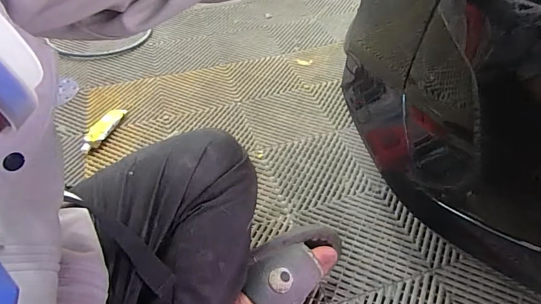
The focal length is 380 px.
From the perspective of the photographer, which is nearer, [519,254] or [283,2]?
[519,254]

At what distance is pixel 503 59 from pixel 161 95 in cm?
89.1

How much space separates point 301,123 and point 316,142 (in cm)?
8.0

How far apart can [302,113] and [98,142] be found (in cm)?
53.2

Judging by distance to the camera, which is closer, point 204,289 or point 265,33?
point 204,289

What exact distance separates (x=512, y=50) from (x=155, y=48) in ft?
3.588

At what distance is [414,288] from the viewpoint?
69.4 cm

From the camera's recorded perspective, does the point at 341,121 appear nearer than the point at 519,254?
No

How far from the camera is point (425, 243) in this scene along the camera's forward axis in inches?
29.92

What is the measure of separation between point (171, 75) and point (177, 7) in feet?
2.732

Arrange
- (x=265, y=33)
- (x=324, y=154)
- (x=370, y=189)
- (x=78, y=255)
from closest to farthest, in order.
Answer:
(x=78, y=255) < (x=370, y=189) < (x=324, y=154) < (x=265, y=33)

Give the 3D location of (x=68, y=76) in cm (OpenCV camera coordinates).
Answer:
(-57.4, -21.4, 108.3)

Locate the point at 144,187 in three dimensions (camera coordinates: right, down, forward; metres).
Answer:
(-0.175, 0.050, 0.530)

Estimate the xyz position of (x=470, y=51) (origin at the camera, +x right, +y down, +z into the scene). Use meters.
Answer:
(0.204, -0.103, 0.388)

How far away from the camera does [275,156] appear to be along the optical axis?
0.938 metres

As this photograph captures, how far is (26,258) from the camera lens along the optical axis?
0.260m

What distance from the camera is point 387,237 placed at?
775mm

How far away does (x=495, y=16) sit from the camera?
35.4 cm

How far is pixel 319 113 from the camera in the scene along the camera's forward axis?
3.490 feet

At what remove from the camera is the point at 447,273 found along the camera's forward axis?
0.710 m

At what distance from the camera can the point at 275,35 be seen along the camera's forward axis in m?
1.366

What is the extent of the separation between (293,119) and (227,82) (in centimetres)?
25.1

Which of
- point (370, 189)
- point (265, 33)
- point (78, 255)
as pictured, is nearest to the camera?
point (78, 255)
